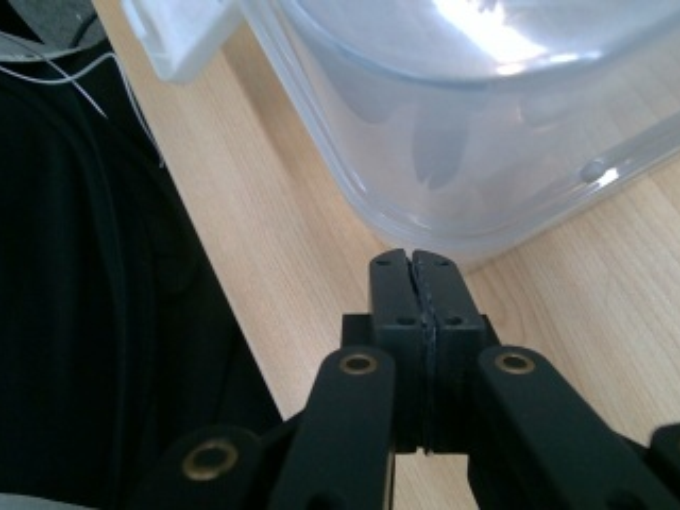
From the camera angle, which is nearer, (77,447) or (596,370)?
(596,370)

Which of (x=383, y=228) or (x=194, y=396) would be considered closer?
(x=383, y=228)

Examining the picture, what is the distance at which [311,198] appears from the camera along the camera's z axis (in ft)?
0.797

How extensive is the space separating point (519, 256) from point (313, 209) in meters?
0.106

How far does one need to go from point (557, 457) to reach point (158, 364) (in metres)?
0.273

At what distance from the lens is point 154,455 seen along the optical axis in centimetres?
27.5

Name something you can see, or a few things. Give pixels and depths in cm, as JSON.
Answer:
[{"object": "box wall", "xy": [474, 160], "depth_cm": 21.9}]

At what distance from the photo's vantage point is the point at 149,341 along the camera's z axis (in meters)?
0.278

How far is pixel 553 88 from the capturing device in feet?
0.739

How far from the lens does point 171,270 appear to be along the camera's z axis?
30.6 cm

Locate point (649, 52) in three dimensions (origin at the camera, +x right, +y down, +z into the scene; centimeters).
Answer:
(15.6, -10.2, 22.1)

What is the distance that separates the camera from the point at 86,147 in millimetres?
307

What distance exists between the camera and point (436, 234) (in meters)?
0.223

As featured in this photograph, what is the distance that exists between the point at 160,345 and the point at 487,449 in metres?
0.258

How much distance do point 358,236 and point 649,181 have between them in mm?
143

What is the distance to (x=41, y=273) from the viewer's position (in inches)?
9.94

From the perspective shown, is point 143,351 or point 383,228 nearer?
point 383,228

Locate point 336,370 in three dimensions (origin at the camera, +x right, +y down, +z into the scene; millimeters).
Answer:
(0, 17, 69)
